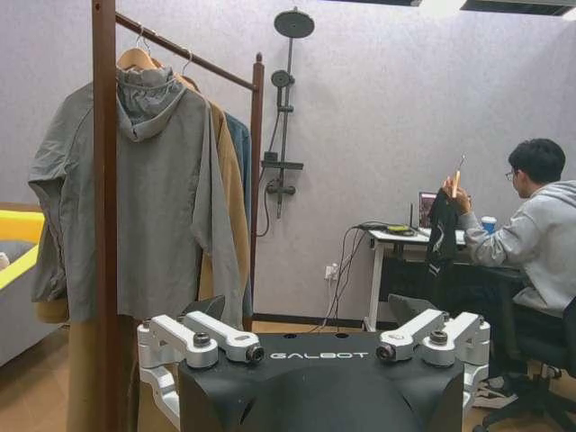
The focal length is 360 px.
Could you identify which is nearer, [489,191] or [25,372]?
[25,372]

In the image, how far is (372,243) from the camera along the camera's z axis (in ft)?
7.213

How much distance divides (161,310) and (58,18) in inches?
91.26

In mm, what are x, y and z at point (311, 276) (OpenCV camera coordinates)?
(157, 393, 2490)

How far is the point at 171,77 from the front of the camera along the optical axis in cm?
85.9

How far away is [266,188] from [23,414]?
1.656 m

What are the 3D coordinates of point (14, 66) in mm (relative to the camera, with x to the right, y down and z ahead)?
(-1780, -1002, 2276)

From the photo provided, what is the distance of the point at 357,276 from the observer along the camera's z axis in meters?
2.469

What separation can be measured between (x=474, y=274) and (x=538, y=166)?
1.757ft

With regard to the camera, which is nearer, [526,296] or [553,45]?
[526,296]

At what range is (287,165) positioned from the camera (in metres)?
2.276

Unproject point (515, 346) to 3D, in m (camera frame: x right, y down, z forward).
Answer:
(0.921, 0.516, 1.433)

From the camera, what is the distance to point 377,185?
2.404 m

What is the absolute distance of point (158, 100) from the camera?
2.810 ft

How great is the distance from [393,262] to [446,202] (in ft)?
2.620

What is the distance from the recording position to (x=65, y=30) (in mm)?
2243

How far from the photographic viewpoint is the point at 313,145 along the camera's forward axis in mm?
2378

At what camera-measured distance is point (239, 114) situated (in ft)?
7.697

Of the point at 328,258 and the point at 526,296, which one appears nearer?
the point at 526,296

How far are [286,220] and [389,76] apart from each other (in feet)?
3.831

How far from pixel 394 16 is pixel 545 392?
225.4 centimetres
